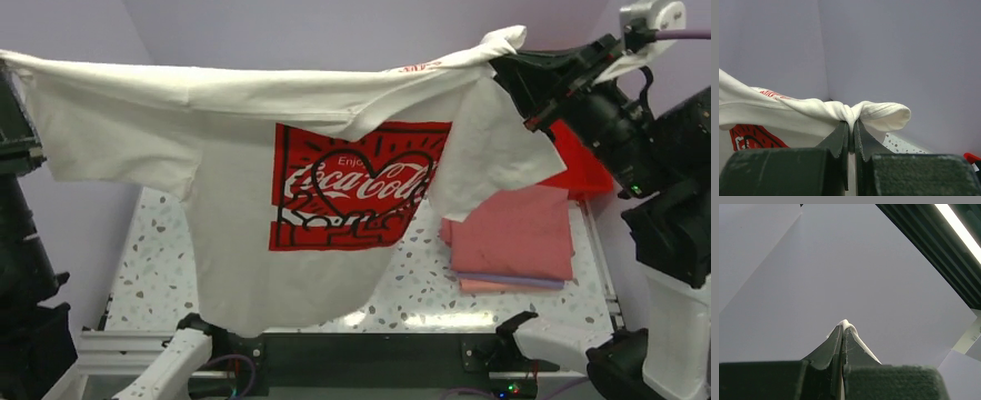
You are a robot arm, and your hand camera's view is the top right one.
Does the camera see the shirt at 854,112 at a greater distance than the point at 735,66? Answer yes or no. No.
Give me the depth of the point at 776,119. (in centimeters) 17 centimeters or so.
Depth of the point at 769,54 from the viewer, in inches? Estimated at 31 inches.
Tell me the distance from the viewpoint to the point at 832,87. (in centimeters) The point at 832,87 sits about 115 centimeters away.
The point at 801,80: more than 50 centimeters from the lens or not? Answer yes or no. Yes.
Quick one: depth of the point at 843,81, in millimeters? Around 1041 millimeters.
